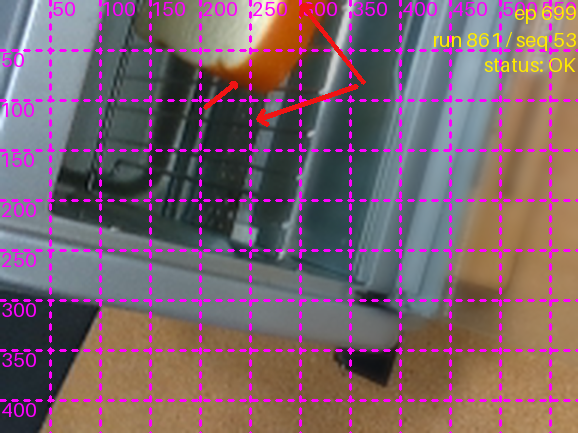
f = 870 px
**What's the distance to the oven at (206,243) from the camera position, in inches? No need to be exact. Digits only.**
15

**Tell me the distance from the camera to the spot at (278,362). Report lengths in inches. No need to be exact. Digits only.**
22

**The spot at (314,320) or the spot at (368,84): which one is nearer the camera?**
spot at (314,320)

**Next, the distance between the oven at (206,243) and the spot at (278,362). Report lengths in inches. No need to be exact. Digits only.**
8

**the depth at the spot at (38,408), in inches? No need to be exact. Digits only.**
33

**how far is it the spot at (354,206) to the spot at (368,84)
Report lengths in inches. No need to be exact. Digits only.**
2

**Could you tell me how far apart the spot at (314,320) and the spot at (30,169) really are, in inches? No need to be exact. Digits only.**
5

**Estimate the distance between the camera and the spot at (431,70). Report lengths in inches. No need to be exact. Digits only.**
15

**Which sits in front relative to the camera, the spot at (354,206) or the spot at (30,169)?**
spot at (30,169)

